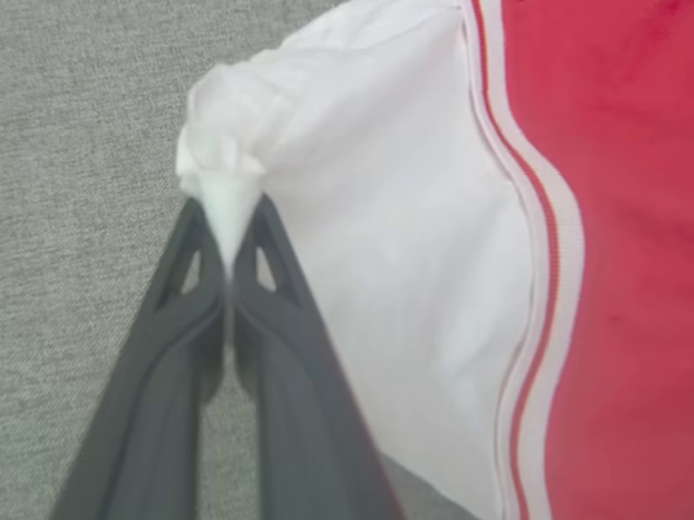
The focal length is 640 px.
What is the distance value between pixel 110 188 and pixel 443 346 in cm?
10.1

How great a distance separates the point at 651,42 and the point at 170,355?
19.9cm

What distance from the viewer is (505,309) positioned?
0.590 ft

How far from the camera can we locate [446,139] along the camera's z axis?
0.590ft

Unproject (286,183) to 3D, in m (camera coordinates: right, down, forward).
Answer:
(-0.014, -0.018, 0.144)

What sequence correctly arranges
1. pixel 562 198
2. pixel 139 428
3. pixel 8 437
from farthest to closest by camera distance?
pixel 562 198 > pixel 8 437 > pixel 139 428

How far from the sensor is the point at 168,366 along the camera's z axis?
0.232 feet

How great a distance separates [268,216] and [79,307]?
0.098m

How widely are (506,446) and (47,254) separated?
13.2cm

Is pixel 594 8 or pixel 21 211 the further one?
pixel 594 8

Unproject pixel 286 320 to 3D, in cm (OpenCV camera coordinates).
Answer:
(-0.7, 0.7, 7.9)

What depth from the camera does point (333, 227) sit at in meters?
0.153

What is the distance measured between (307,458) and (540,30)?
173 mm

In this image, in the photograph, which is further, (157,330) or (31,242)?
(31,242)

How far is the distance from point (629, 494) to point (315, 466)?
0.145m

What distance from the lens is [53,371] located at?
0.162 metres

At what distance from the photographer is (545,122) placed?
0.196 metres

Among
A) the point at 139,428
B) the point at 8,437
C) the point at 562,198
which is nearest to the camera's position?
the point at 139,428

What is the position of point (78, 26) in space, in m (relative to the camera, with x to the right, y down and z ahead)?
(-0.085, -0.073, 0.183)

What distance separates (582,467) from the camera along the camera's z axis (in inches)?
7.18

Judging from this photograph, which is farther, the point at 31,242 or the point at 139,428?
the point at 31,242

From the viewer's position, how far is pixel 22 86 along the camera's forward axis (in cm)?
17.5

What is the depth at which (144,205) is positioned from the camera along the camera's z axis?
175 millimetres
